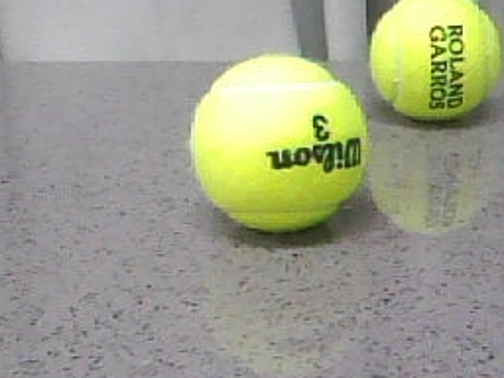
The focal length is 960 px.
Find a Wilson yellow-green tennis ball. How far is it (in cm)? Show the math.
Position in the image: (280, 136)
Opposite edges: (279, 56), (279, 231)
Size in pixels = 231 - 56 = 175 px
True size: about 6.6 cm
Distance from the camera = focal length * true size / size in pixels = 960 * 6.6 / 175 = 36.2 cm
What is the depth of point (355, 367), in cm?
29.2
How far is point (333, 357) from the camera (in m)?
0.30
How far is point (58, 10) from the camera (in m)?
0.63
